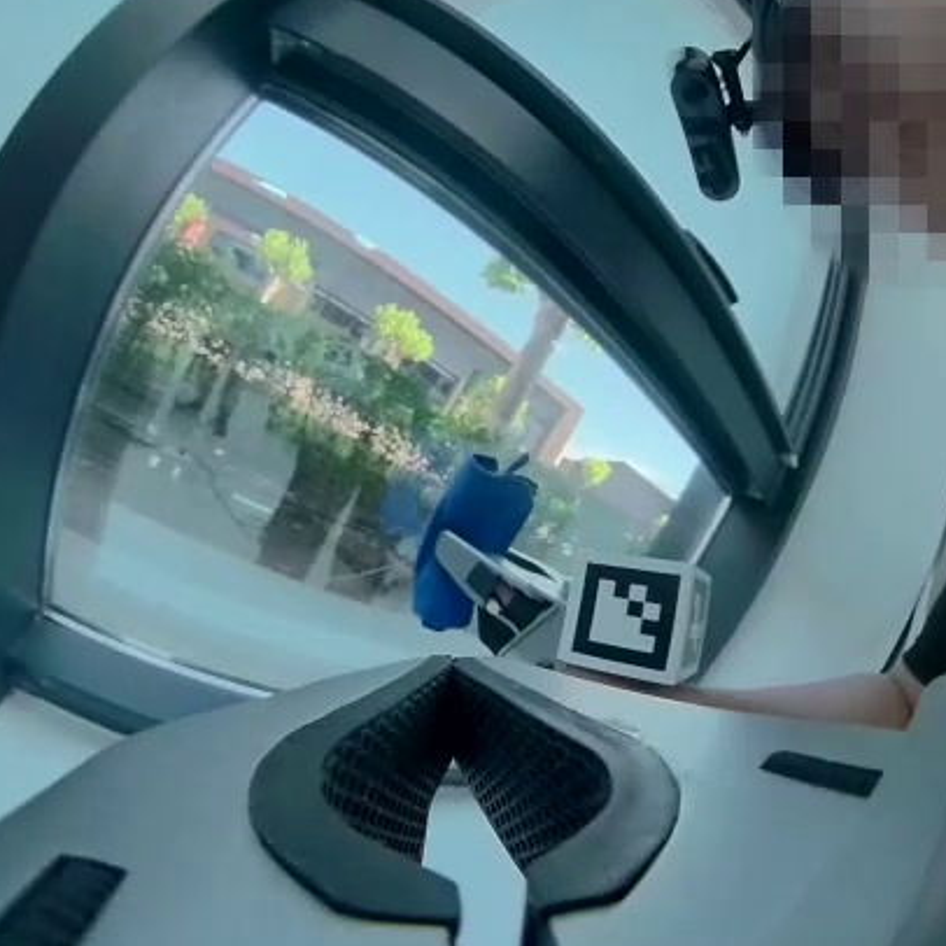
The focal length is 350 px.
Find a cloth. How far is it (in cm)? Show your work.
Position in the image: (471, 532)
Edges: (432, 517), (504, 556)
Apparent span = √((504 − 432)² + (556 − 517)²) = 82 px
Actual span ≈ 6.7 cm
Distance from the camera = focal length × actual span / apparent span = 350 × 6.7 / 82 = 28.6 cm
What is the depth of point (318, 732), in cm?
6.3
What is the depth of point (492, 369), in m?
0.371
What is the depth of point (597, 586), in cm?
18.0
